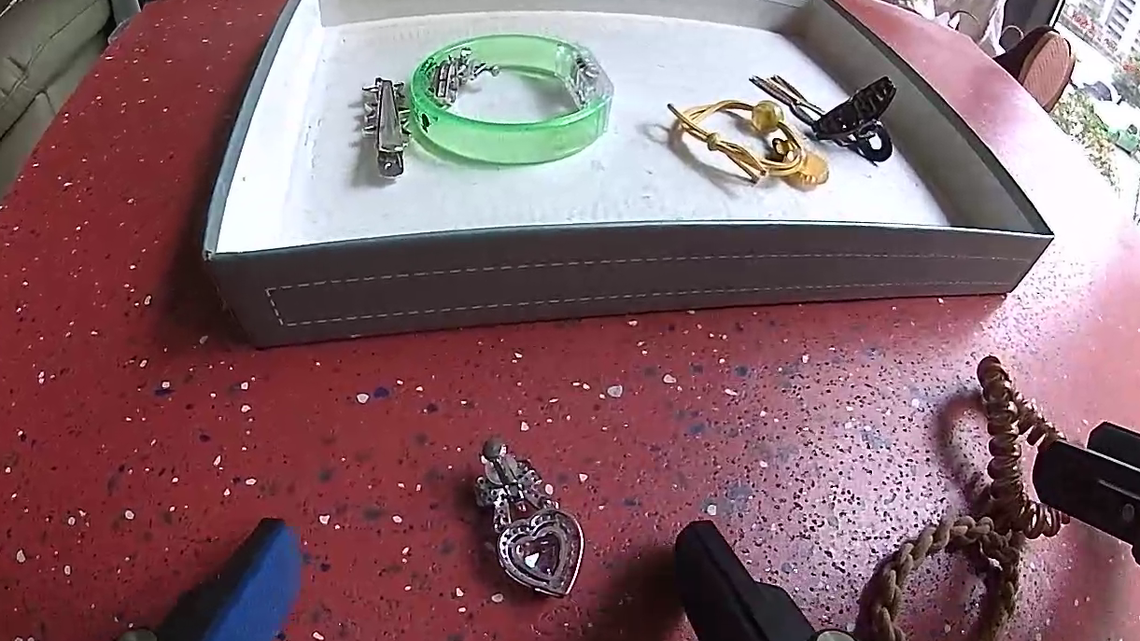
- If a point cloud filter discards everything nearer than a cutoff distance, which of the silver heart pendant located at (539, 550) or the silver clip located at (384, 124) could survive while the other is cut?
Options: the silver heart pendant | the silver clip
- the silver clip
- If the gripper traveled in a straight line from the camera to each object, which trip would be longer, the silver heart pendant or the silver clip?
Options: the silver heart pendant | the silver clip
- the silver clip
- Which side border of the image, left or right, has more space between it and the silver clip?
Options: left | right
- right
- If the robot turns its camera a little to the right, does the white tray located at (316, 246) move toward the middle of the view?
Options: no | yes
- no
